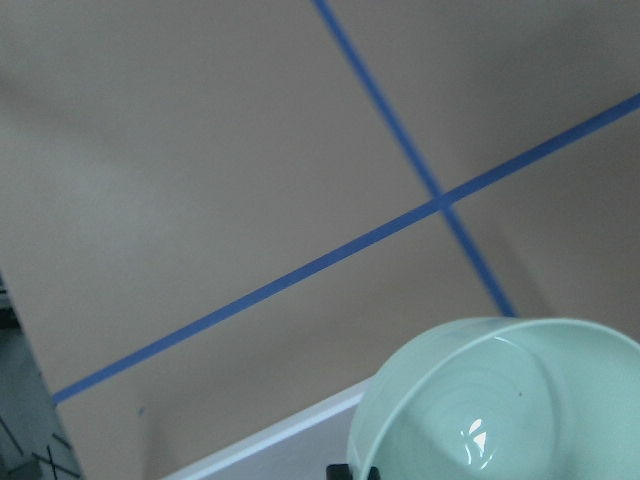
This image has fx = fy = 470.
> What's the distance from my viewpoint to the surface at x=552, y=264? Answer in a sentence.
The surface at x=552, y=264 lies at roughly 34.5 cm from the camera.
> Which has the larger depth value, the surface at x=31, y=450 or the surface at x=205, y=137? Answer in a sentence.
Of the surface at x=31, y=450 and the surface at x=205, y=137, the more distant from the viewpoint is the surface at x=31, y=450.
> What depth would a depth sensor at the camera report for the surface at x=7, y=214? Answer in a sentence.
The camera sees the surface at x=7, y=214 at a depth of 45.9 cm.
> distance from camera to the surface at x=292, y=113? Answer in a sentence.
The distance between the camera and the surface at x=292, y=113 comes out to 39.7 cm.
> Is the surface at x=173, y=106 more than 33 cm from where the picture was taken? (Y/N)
Y.
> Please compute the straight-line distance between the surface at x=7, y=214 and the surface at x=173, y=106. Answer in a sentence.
The distance separating the surface at x=7, y=214 and the surface at x=173, y=106 is roughly 20.4 cm.
